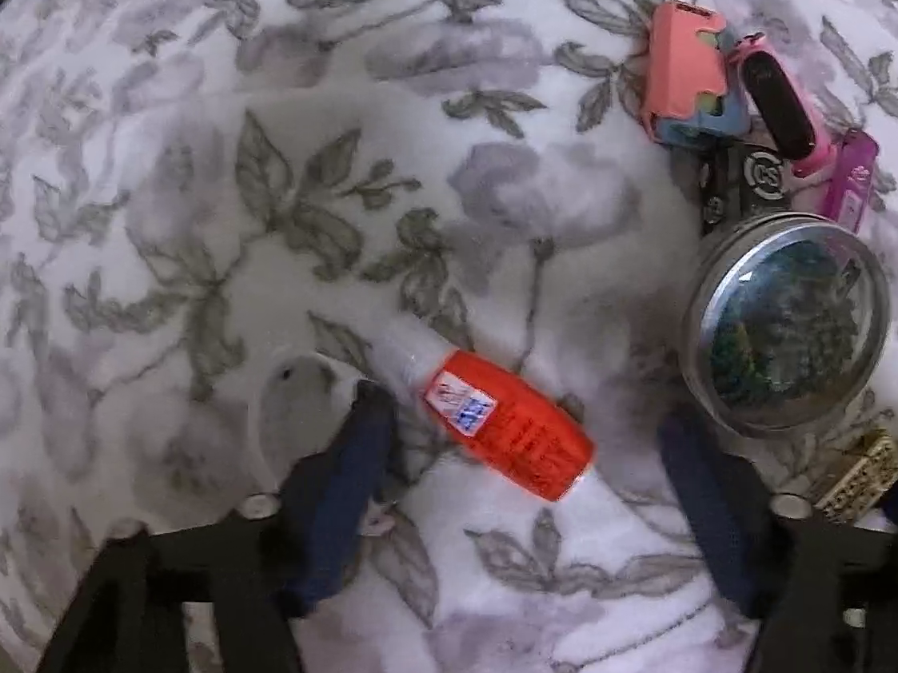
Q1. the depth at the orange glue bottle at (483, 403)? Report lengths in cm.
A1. 13.6 centimetres or so.

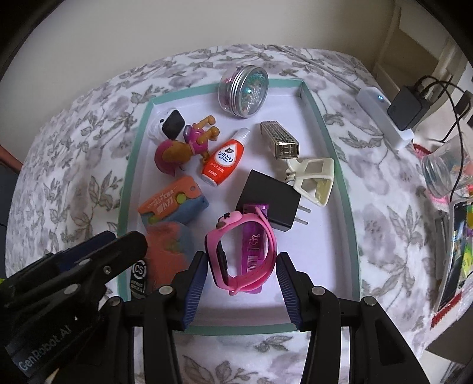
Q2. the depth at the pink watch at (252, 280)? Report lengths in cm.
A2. 12.2 centimetres or so.

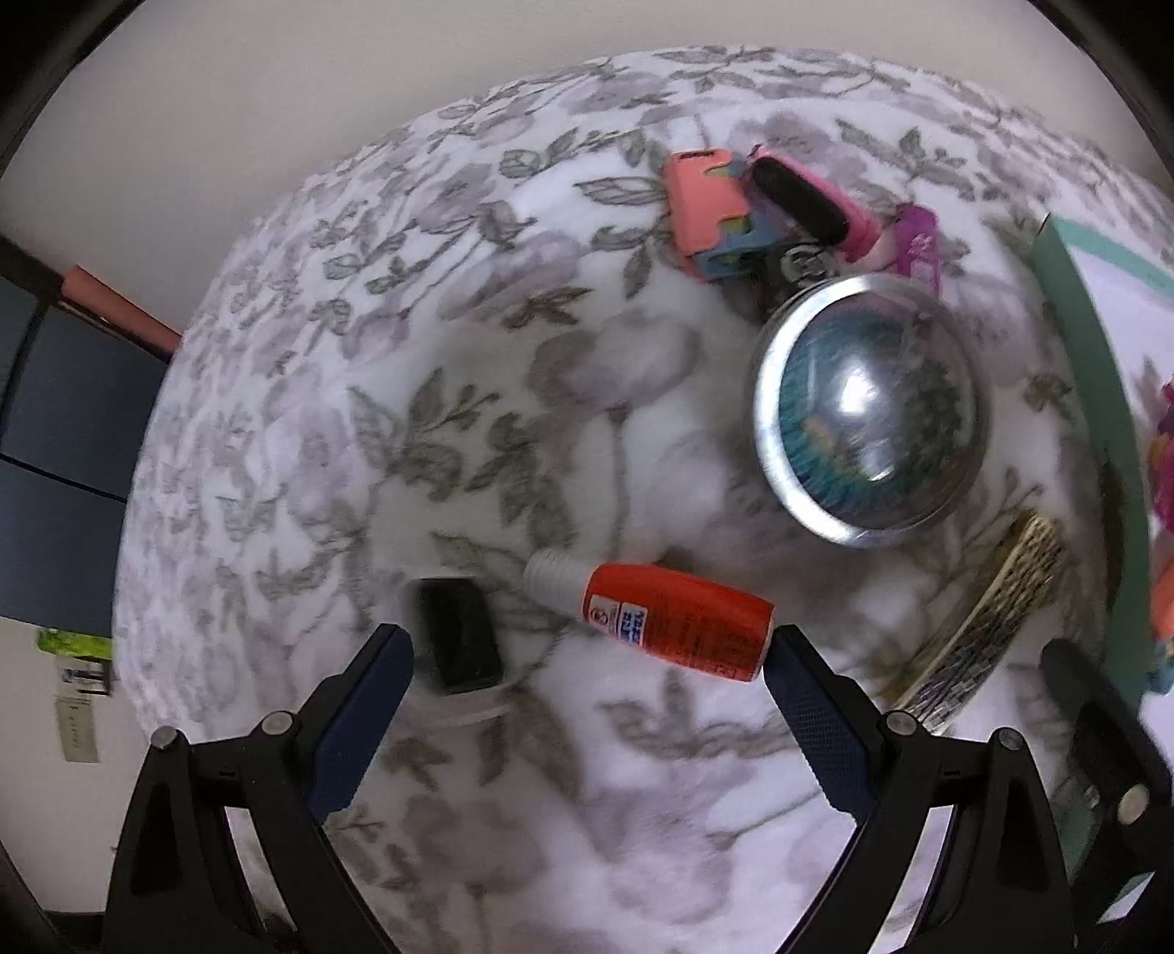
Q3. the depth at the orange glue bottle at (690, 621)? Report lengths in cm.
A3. 10.9 centimetres or so.

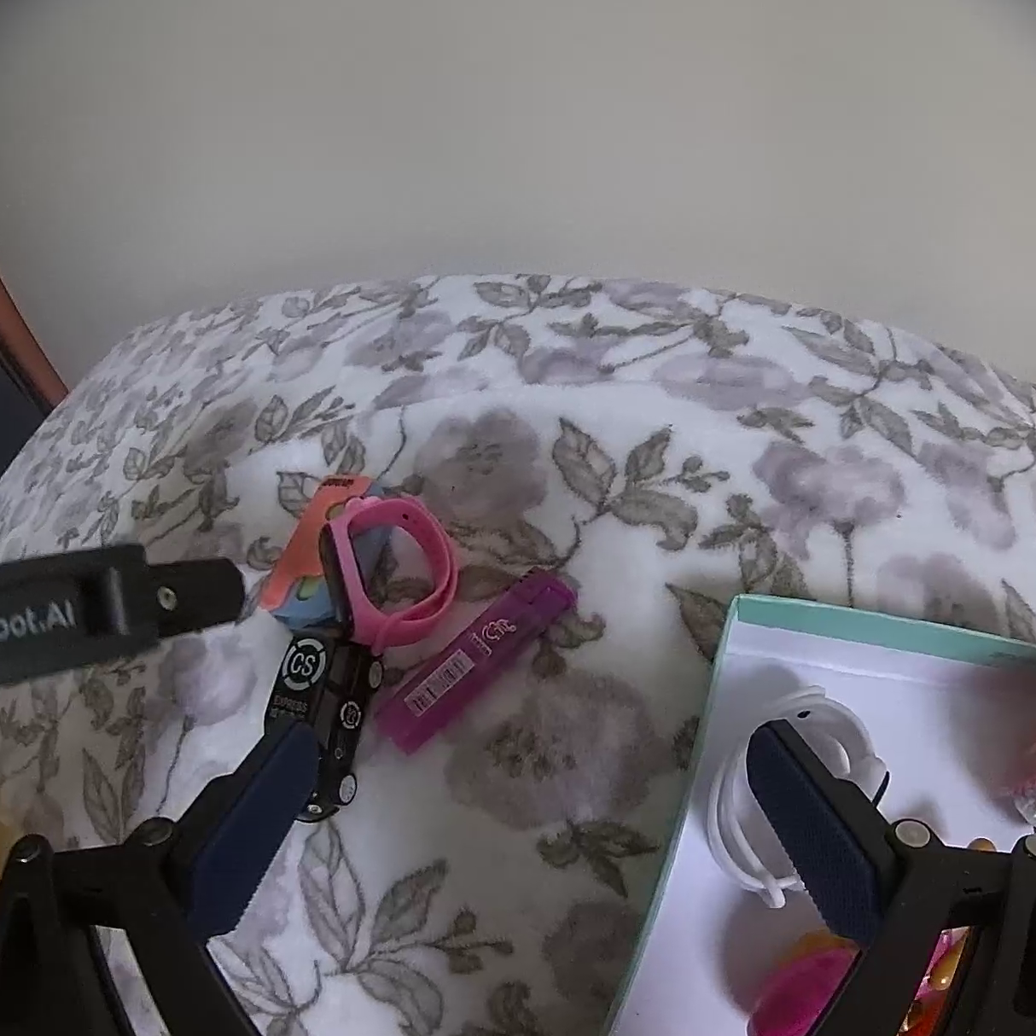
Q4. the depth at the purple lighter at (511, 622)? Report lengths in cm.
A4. 18.0 centimetres or so.

